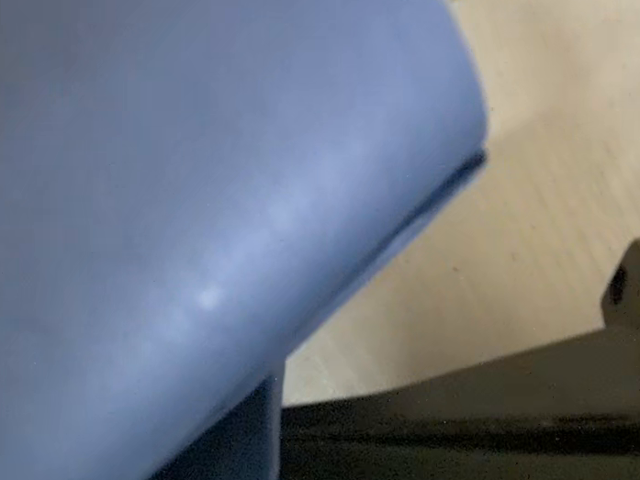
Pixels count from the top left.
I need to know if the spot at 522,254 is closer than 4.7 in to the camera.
no
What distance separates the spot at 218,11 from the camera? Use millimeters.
56 mm
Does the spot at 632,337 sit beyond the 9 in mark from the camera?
no
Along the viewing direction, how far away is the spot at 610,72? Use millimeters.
171 mm
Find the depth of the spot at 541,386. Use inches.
3.7 in
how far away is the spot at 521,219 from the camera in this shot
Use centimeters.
16.0 cm
